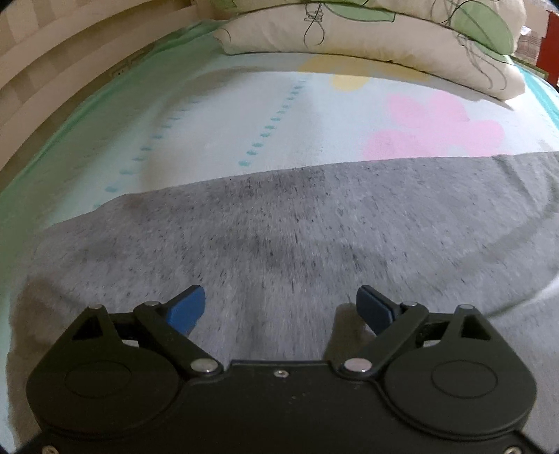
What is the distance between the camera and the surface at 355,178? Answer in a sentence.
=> The surface at 355,178 has a depth from the camera of 214mm.
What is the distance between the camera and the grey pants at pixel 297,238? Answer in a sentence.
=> The grey pants at pixel 297,238 has a depth from the camera of 183mm.
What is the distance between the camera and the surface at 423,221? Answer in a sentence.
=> The surface at 423,221 has a depth from the camera of 181mm.
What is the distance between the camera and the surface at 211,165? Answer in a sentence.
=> The surface at 211,165 has a depth from the camera of 246mm.
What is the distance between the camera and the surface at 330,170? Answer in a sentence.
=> The surface at 330,170 has a depth from the camera of 219mm.
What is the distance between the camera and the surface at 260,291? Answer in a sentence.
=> The surface at 260,291 has a depth from the camera of 159mm.
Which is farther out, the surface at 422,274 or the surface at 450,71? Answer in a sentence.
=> Of the two, the surface at 422,274 and the surface at 450,71, the farther is the surface at 450,71.
